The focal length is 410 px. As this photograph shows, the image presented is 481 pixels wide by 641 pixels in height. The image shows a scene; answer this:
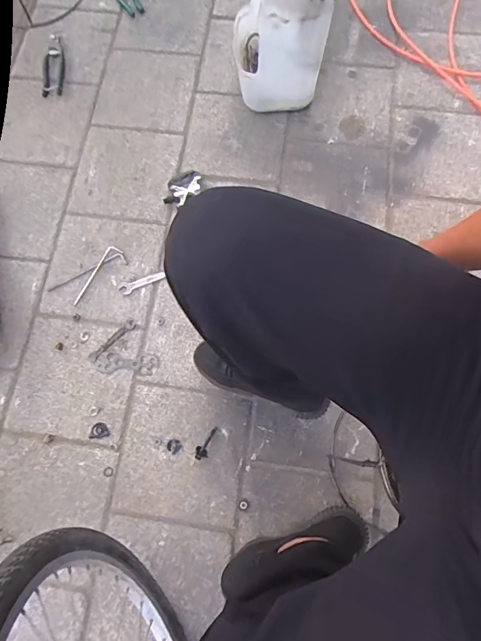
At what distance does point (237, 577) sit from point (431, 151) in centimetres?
100.1

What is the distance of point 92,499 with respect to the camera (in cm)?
78.7

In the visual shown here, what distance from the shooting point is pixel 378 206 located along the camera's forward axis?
0.941 meters

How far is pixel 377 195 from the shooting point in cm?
95.0

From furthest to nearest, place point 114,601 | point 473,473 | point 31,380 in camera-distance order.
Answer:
point 31,380, point 114,601, point 473,473

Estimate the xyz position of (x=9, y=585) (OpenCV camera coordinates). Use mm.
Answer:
(-237, 272, 419)

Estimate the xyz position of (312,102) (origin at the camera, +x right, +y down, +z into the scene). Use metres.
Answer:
(0.173, -0.527, 0.985)

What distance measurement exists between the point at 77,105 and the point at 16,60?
8.94 inches

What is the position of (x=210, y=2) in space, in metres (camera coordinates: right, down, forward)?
(-0.081, -0.855, 1.096)

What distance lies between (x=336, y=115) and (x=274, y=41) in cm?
25.3

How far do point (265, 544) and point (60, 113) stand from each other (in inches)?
42.16

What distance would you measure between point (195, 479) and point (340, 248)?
0.588 meters

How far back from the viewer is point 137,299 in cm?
89.2

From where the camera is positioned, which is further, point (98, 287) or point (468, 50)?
point (468, 50)

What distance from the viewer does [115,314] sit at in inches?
34.93

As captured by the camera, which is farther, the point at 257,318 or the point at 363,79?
the point at 363,79

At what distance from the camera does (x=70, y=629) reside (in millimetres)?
719

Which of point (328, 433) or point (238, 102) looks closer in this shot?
point (328, 433)

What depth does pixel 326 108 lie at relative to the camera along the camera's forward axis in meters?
1.003

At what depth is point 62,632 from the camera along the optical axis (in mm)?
715

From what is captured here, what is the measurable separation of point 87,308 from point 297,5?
28.38 inches

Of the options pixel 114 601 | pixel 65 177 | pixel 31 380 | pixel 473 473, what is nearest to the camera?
pixel 473 473

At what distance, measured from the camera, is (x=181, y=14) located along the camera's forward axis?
1077 mm
